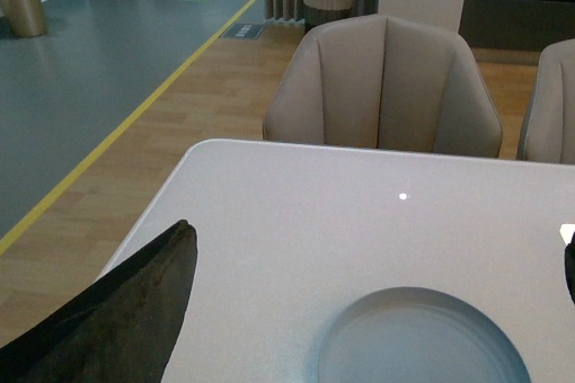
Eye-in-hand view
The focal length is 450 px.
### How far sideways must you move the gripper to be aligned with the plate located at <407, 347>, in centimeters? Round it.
right: 6

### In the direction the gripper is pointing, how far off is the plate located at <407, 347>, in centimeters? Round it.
22

